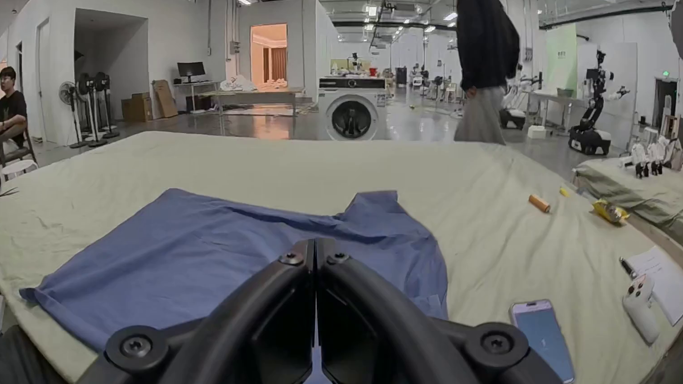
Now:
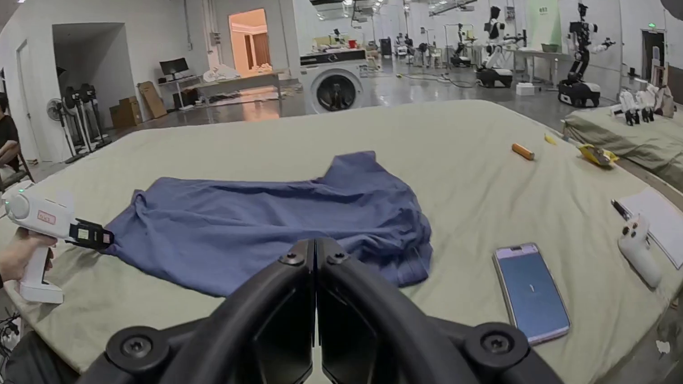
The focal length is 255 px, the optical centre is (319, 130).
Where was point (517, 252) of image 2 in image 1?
[532, 308]
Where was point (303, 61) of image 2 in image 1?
[322, 83]
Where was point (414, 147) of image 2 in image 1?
[434, 189]
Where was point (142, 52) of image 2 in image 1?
[161, 50]
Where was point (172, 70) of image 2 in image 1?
[189, 72]
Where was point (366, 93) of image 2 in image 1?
[381, 123]
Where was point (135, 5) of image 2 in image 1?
[160, 2]
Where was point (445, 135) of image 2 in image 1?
[464, 179]
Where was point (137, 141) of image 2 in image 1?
[148, 142]
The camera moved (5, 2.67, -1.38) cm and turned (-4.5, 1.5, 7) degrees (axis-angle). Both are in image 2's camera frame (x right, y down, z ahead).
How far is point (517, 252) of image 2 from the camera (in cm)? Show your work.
Same point in image 1: (532, 308)
Lens distortion: too large to triangulate
Depth by eye ≈ 25.8 cm
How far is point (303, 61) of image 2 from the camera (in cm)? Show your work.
Same point in image 1: (322, 83)
Lens distortion: small
Without the rotation = (322, 83) rotated by (4.5, -1.5, -7) degrees = (308, 62)
Shift in x = 308 − 303 = 5 px, too small to triangulate
Depth by eye ≈ 220.3 cm
